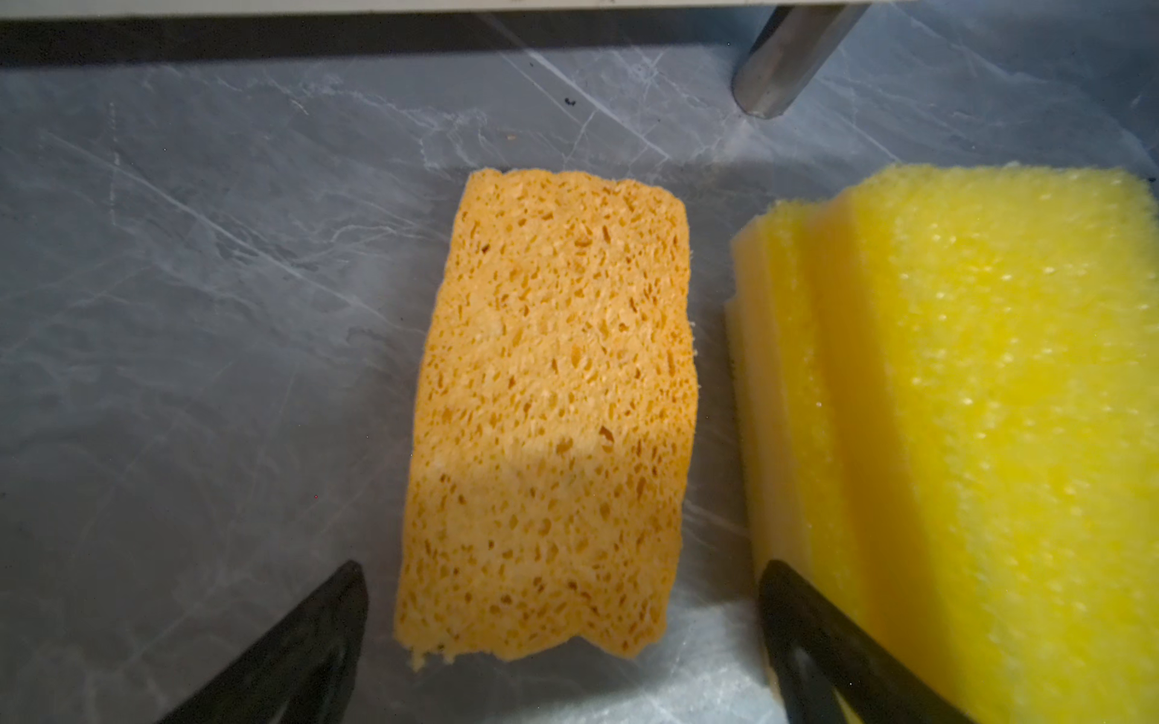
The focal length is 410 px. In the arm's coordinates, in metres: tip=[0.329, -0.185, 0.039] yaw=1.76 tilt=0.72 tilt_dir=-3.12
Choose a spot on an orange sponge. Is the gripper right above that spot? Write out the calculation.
Orange sponge: pixel (551, 408)
Going straight down, the gripper lands at: (561, 589)
Gap right in the image ~ -0.004 m
Gap up in the image ~ 0.039 m
Image right, in the arm's axes = (cos(yaw), sin(yaw)) = (cos(1.76), sin(1.76)) = (-0.188, 0.982)
Image up, in the arm's axes = (-sin(yaw), cos(yaw)) = (-0.982, -0.188)
Move = gap right * image right + gap up * image up = -0.004 * (-0.188, 0.982) + 0.039 * (-0.982, -0.188) = (-0.038, -0.011) m
New position = tip + move = (0.329, -0.185) + (-0.038, -0.011) = (0.291, -0.196) m
Length of the move = sqrt((-0.038)**2 + (-0.011)**2) = 0.040 m
Lined up (within 0.02 m)? 0.040 >= 0.02, so no
